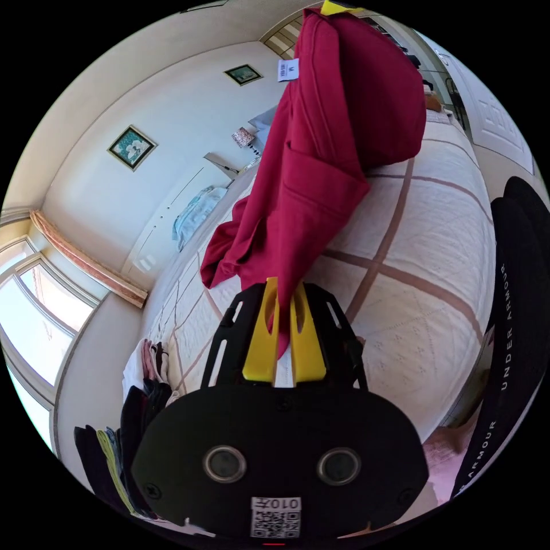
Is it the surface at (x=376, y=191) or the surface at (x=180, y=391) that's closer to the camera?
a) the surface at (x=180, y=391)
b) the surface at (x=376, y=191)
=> b) the surface at (x=376, y=191)
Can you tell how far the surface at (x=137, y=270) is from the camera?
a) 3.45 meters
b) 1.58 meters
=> b) 1.58 meters
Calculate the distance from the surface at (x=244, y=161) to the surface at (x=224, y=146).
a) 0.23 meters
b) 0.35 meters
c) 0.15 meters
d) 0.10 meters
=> b) 0.35 meters
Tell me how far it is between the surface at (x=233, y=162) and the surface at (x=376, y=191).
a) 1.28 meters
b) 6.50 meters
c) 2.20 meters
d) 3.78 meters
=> c) 2.20 meters
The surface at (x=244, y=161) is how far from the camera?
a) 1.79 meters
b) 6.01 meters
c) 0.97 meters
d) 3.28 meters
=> a) 1.79 meters
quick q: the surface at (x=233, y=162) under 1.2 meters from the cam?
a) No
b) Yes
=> a) No
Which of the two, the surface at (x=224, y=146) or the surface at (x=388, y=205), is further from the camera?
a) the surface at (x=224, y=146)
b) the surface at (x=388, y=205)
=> a) the surface at (x=224, y=146)
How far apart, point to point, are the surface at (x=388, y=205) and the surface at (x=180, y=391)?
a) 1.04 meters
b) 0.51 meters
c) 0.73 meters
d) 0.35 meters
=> b) 0.51 meters
